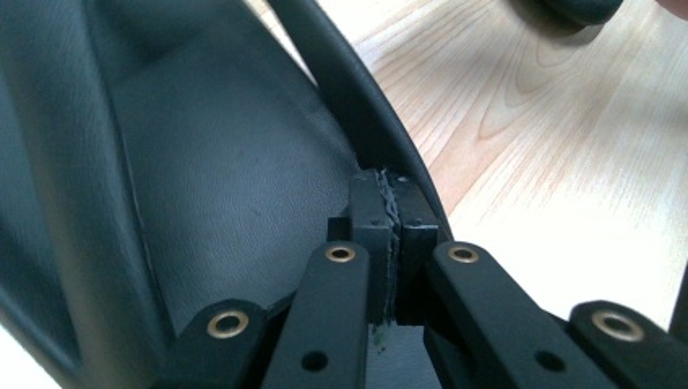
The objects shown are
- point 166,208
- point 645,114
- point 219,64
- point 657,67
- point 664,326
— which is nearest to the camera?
point 166,208

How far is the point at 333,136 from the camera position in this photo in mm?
150

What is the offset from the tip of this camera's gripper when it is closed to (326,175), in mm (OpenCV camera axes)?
(-17, -15, 33)

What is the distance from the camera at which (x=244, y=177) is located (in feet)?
0.43

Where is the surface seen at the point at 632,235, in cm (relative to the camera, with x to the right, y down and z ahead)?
(14.8, 2.1, 18.0)

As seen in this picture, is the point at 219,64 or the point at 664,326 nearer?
the point at 219,64

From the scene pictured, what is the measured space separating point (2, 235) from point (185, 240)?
4.4 centimetres

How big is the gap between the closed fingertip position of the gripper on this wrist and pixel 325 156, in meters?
0.04

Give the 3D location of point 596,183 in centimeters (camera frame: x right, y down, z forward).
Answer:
(13.3, -0.6, 18.4)

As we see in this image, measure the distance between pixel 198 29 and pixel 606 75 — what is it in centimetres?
23.4

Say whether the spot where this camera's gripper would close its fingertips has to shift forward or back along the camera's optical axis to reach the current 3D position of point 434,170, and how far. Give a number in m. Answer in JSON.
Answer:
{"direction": "forward", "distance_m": 0.043}

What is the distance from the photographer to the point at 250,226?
127 millimetres

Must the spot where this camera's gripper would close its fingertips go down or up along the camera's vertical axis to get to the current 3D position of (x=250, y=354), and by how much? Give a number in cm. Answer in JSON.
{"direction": "down", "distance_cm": 1.7}

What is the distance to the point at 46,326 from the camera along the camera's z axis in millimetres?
85

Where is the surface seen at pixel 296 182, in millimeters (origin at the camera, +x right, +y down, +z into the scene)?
(-19, -5, 139)

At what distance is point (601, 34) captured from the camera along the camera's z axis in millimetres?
230

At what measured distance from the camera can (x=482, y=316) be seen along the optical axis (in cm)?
5.7

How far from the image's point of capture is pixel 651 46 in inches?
9.60

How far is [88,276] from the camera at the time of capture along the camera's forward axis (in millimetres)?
59

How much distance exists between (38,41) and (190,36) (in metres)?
0.08

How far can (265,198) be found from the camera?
0.432 feet

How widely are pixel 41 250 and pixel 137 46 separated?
72 mm

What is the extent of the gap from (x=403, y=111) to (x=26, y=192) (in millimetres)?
137

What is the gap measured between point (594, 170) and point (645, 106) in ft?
0.25

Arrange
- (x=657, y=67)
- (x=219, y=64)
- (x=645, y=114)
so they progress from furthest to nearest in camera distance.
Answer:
1. (x=657, y=67)
2. (x=645, y=114)
3. (x=219, y=64)

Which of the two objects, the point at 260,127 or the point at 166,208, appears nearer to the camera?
the point at 166,208
